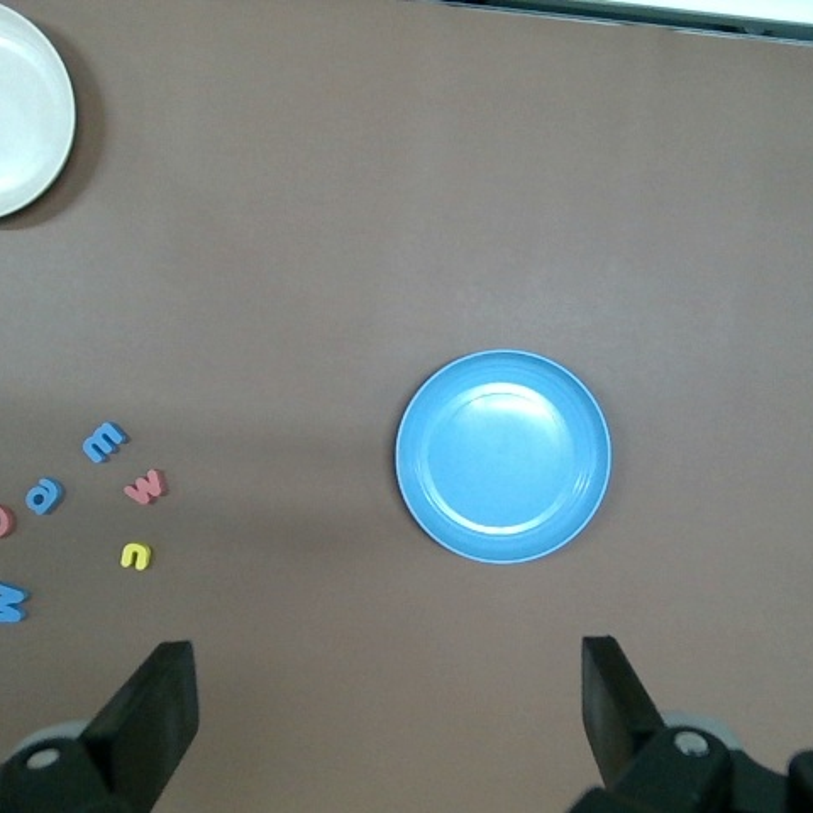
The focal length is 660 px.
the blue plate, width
approximately 197 millimeters
